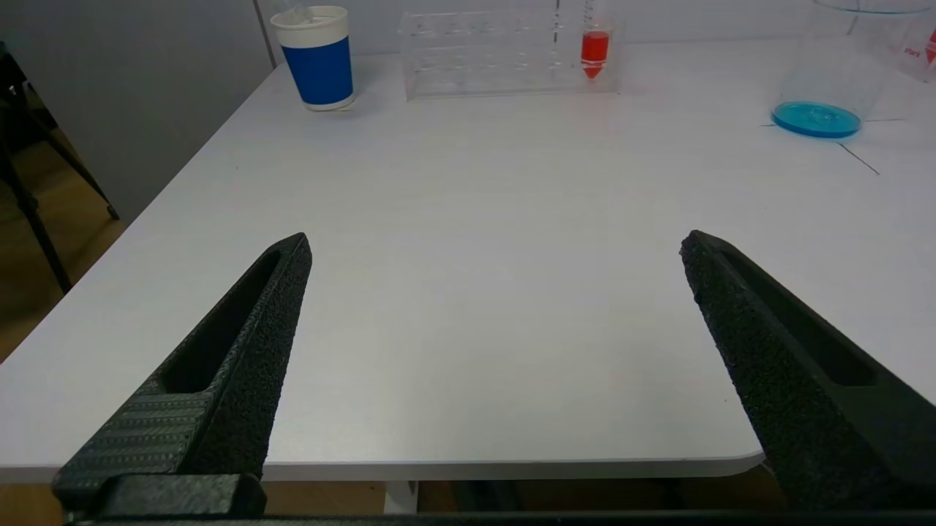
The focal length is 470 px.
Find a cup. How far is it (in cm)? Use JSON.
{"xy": [310, 26], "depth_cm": 46.6}
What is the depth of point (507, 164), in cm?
41.6
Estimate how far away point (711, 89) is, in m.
0.520
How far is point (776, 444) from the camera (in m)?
0.085
